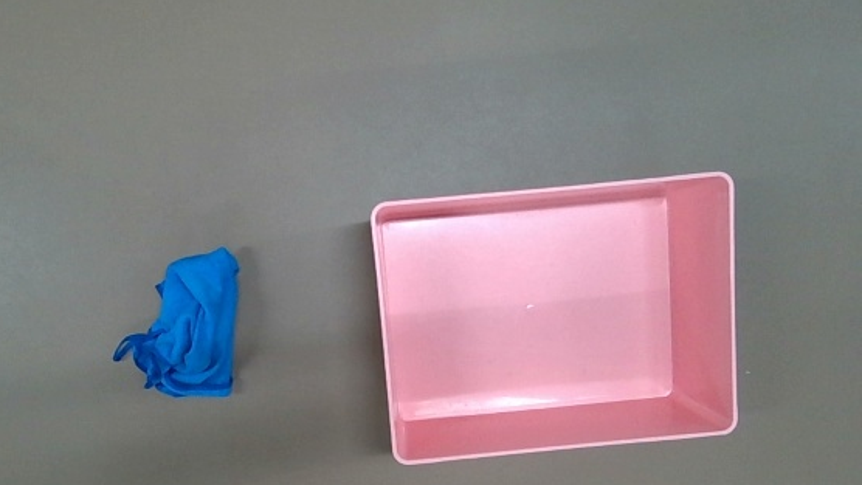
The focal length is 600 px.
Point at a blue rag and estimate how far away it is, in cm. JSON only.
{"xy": [191, 326], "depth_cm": 59.5}
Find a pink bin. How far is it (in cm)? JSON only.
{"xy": [699, 309], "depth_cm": 58.5}
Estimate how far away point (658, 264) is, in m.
0.62
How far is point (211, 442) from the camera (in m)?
0.66
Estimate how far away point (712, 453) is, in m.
0.66
